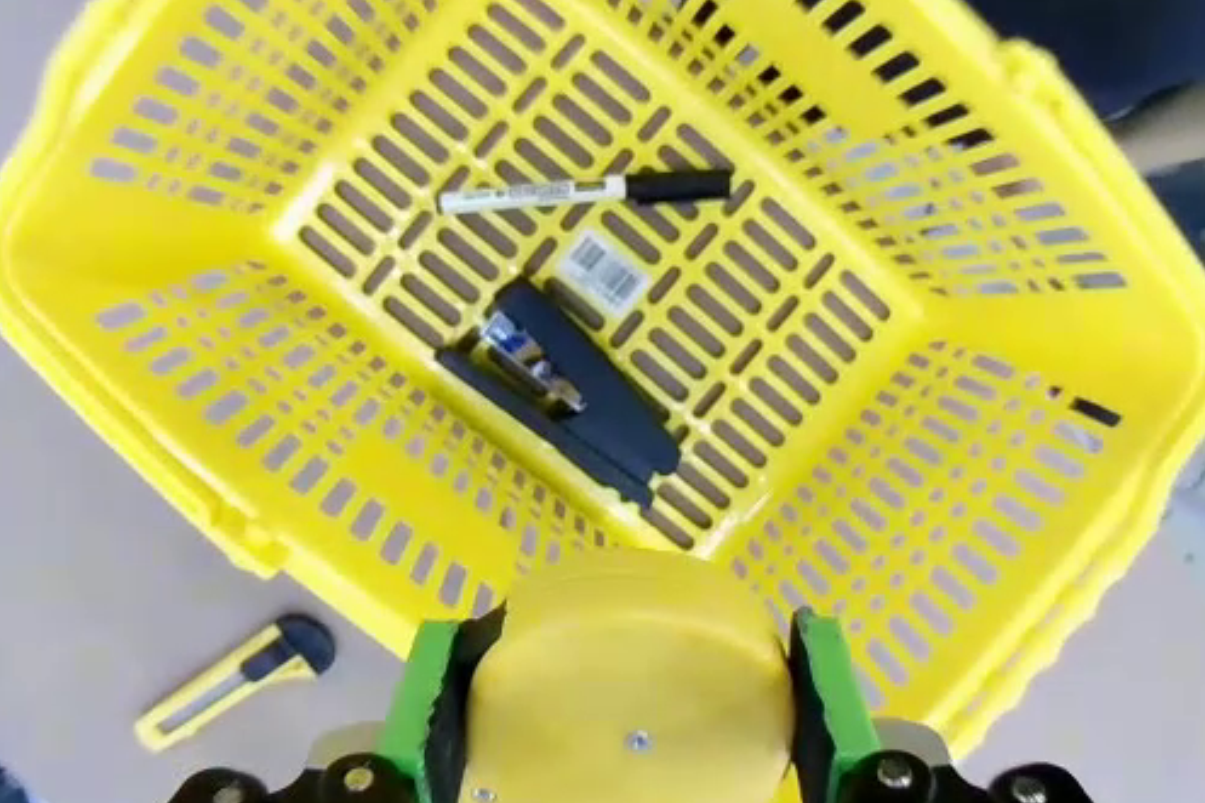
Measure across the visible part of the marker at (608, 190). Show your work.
Real size ≈ 13.4 cm
Endpoints: (439, 200), (729, 183)
Size in the image = sqrt((729 - 439)^2 + (200 - 183)^2) = 290 px
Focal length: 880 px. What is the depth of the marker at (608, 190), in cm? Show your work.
Depth = focal length * real size / size in the image = 880 * 13.4 / 290 = 40.7 cm
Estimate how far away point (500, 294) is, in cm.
39.3
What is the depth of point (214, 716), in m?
0.438
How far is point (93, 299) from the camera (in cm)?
24.6
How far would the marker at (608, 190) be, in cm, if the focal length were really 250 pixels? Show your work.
Depth = focal length * real size / size in the image = 250 * 13.4 / 290 = 11.6 cm
